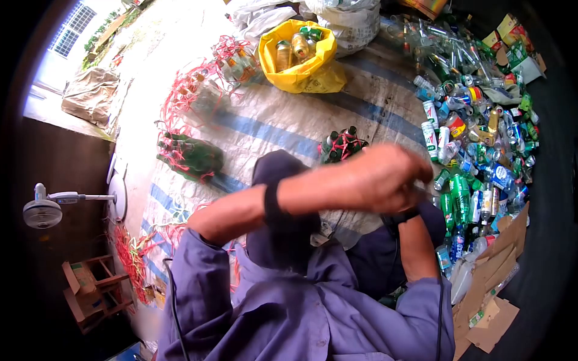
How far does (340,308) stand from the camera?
0.247 m

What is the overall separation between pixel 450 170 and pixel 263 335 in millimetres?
1006

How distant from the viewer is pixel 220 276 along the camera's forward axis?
22.6cm

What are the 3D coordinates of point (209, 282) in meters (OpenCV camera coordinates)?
(-0.104, 0.131, 0.199)

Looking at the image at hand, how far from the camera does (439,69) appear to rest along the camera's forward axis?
70.5cm

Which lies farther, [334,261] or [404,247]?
[334,261]

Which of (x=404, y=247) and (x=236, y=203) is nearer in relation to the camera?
(x=236, y=203)

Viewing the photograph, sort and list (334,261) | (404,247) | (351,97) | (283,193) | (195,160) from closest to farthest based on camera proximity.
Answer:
(283,193)
(404,247)
(334,261)
(195,160)
(351,97)

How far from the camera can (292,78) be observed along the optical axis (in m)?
0.661

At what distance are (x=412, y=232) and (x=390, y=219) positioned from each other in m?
0.070

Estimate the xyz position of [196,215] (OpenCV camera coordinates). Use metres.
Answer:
(-0.146, 0.055, 0.264)

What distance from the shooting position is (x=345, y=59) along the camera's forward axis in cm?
89.1

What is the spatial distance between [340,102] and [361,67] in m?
0.297

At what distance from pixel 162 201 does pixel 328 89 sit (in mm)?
1163

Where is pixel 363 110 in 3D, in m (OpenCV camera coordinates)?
(0.360, -0.343, 0.819)

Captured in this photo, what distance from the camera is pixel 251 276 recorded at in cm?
42.7

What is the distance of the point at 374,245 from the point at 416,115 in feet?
2.488

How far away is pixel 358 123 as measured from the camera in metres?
0.819

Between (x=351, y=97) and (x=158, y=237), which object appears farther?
(x=158, y=237)

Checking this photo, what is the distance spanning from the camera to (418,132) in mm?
776

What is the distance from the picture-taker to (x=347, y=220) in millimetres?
800

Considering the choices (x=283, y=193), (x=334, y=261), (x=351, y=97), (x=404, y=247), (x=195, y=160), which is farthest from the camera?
(x=351, y=97)

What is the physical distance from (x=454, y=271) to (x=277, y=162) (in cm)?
91.2
